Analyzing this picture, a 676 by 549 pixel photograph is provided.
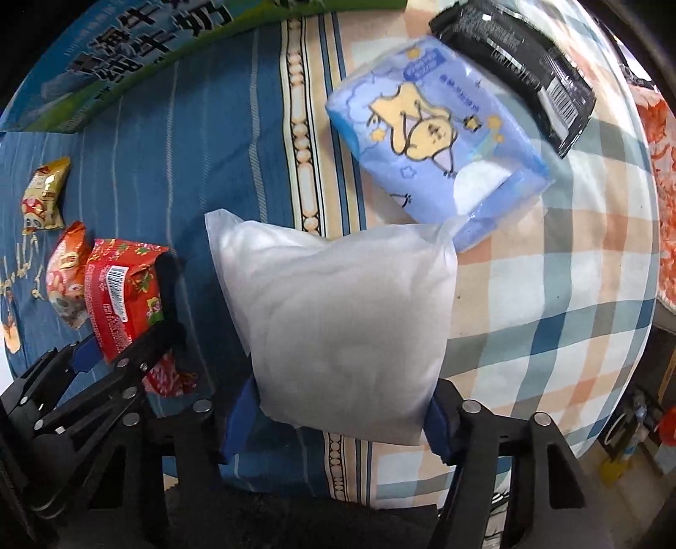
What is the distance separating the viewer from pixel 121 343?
5.19 inches

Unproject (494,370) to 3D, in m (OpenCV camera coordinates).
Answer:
(0.109, 0.058, 0.152)

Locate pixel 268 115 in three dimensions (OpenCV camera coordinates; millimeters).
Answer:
(-47, -114, 140)

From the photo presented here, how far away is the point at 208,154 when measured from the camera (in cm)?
15.2

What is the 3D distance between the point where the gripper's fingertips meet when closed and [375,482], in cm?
16.2

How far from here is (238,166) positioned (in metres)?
0.15

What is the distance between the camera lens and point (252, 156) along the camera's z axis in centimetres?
14.8

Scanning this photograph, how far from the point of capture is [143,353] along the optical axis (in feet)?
0.37

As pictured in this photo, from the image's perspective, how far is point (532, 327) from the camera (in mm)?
143

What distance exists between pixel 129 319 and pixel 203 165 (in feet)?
0.39

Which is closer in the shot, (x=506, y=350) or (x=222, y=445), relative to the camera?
(x=222, y=445)

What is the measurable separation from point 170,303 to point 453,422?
8.07 inches

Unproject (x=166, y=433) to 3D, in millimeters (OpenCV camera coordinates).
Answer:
(-59, 50, 63)

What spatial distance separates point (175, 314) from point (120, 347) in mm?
56

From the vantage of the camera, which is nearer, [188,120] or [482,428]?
[482,428]

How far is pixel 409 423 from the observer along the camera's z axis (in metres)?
0.10

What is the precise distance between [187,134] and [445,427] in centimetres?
23.7

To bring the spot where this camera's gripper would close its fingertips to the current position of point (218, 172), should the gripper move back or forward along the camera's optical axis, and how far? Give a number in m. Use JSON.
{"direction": "forward", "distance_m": 0.024}

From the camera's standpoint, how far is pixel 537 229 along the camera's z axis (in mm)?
130

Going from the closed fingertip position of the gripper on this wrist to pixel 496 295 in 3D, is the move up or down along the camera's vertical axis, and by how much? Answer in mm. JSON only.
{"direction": "up", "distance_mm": 31}

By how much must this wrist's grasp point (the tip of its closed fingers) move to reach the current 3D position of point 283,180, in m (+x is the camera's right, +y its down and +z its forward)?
(-0.035, -0.102, 0.018)

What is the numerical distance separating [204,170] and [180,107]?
0.230 feet

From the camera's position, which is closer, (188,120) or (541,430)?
(541,430)

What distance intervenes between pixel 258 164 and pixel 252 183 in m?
0.01

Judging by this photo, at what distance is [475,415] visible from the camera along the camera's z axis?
7.2 cm
